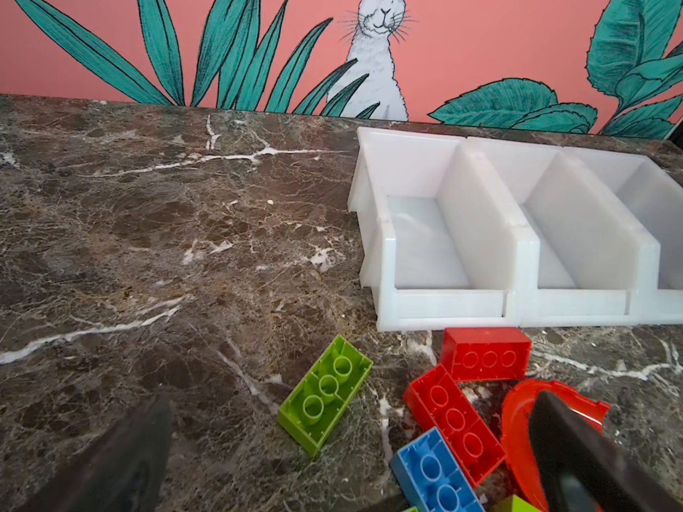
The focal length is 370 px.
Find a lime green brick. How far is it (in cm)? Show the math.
Pixel: (315, 405)
Edges: (303, 379), (344, 409)
Size in the image = sqrt((344 - 303)**2 + (409 - 379)**2) = 51 px
Physical size ~ 3.2 cm
Depth = focal length * physical size / size in the image = 370 * 3.2 / 51 = 23.2 cm
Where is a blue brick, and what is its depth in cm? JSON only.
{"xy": [430, 478], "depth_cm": 22.0}
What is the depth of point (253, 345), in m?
0.275
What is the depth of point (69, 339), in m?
0.254
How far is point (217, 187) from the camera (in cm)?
38.5
